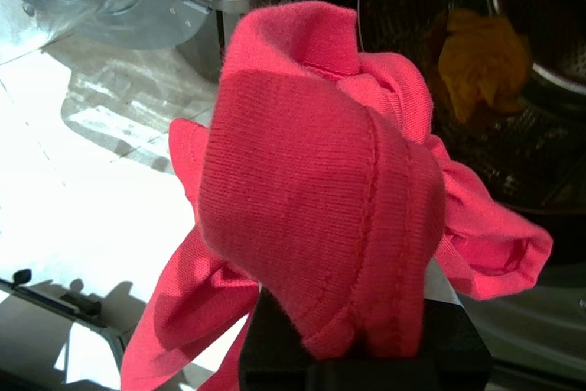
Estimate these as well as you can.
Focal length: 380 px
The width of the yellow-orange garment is 0.170 metres.
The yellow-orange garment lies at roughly 0.708 metres from the camera.
